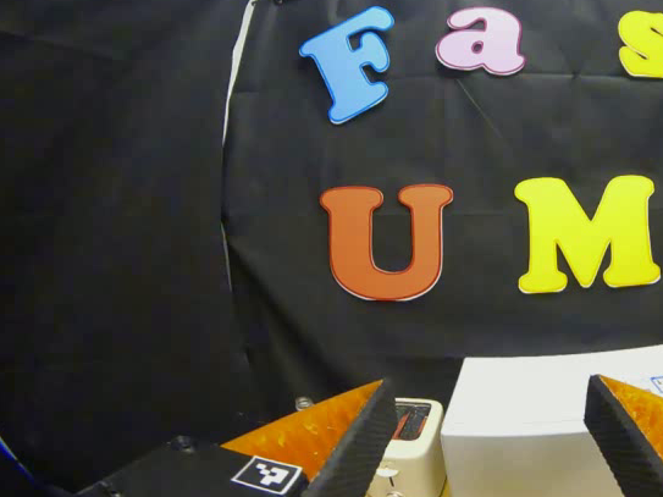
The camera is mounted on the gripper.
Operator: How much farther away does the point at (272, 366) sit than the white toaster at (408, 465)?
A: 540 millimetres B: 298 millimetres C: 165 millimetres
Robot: A
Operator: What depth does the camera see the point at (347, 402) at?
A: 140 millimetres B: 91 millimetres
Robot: A
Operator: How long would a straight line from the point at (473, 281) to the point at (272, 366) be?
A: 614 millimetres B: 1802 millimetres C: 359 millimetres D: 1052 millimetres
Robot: A
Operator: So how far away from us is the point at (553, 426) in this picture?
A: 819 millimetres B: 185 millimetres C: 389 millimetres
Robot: C
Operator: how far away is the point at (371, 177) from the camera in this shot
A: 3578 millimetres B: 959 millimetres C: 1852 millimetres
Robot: B
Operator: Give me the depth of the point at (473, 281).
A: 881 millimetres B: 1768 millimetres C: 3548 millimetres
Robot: A
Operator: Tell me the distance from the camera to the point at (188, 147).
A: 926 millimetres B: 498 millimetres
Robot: A
